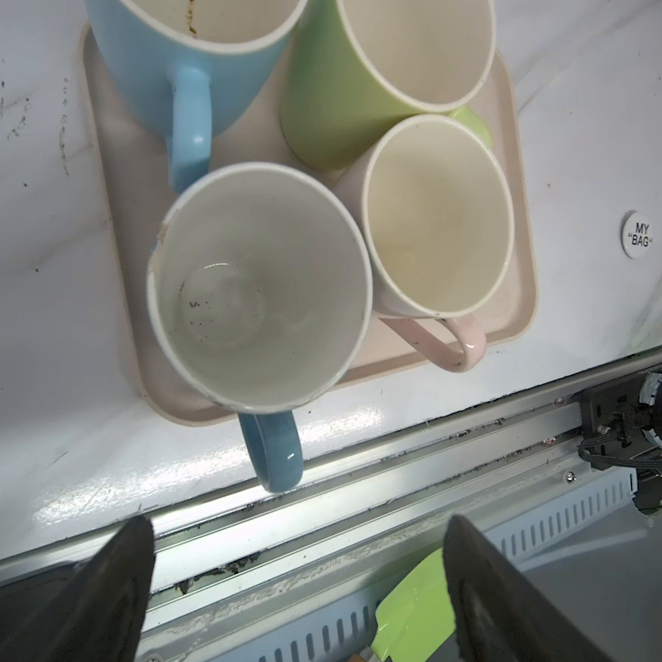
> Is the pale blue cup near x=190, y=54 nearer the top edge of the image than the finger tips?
Yes.
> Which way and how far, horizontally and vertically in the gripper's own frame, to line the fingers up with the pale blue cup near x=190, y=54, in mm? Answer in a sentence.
The in-plane displacement from the gripper axis to the pale blue cup near x=190, y=54 amounts to 36 mm to the left and 107 mm up.
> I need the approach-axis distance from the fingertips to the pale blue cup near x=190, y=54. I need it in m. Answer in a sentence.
To be level with the pale blue cup near x=190, y=54, the gripper must still advance 0.088 m.
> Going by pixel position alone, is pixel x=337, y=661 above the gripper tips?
No.
